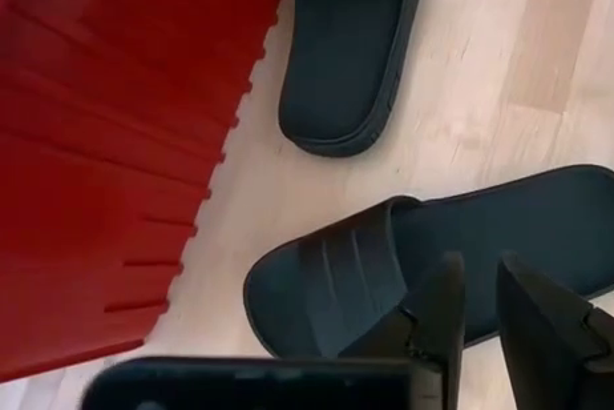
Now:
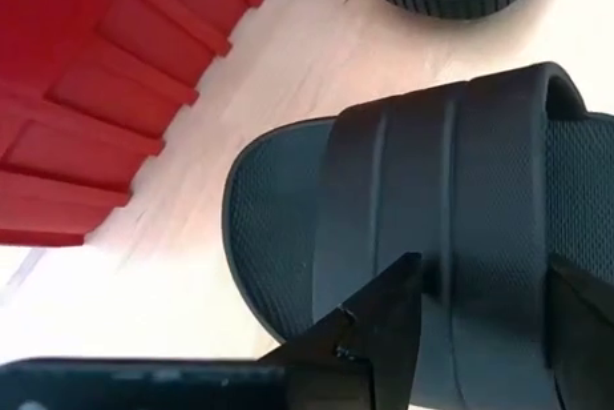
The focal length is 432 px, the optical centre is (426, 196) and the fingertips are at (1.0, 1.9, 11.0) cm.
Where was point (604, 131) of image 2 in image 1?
[428, 215]
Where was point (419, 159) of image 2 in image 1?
[345, 260]
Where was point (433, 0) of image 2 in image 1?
[334, 153]
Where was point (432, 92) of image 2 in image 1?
[342, 223]
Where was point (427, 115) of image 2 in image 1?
[343, 237]
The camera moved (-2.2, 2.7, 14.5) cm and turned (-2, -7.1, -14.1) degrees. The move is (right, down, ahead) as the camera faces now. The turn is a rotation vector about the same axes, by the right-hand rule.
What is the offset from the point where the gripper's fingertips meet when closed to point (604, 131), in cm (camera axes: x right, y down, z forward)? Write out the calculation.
Match in image 1: (428, 215)
Lens distortion: small
Without the rotation = (428, 215) rotated by (2, 7.1, 14.1) degrees = (478, 207)
Shift in x = 478 - 604 = -126 px
Pixels from centre = 478 - 426 = 52 px
Depth = (focal length * move right - pixels from centre * move ahead) / shift = (432 * (-2.2) - 52 * 14.5) / (-126) = (-950.4 - 754) / (-126) = -1704.4 / (-126) = 13.5 cm
Right of the camera = (x - centre x) * depth / focal length = (604 - 426) * 13.5 / 432 = 5.6 cm
Down from the camera = (y - centre y) * depth / focal length = (131 - 196) * 13.5 / 432 = -2.0 cm
Offset = (right, down, depth) - fingertips = (5.6, -2.0, 13.5) - (1.0, 1.9, 11.0) = (4.6, -3.9, 2.5) cm
Between the fingers? no
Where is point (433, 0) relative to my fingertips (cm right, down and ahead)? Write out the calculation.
Match in image 1: (334, 153)
Lens distortion: small
Without the rotation = (334, 153) rotated by (2, 7.1, 14.1) degrees = (403, 124)
Shift in y = 124 - 0 = 124 px
Pixels from centre = 124 - 196 = -72 px
Depth = (focal length * move down - pixels from centre * move ahead) / shift = (432 * 2.7 - (-72) * 14.5) / 124 = (1166.4 - (-1044)) / 124 = 2210.4 / 124 = 17.8 cm
Right of the camera = (x - centre x) * depth / focal length = (433 - 426) * 17.8 / 432 = 0.3 cm
Down from the camera = (y - centre y) * depth / focal length = (0 - 196) * 17.8 / 432 = -8.1 cm
Offset = (right, down, depth) - fingertips = (0.3, -8.1, 17.8) - (1.0, 1.9, 11.0) = (-0.7, -10.0, 6.8) cm
Between the fingers? no
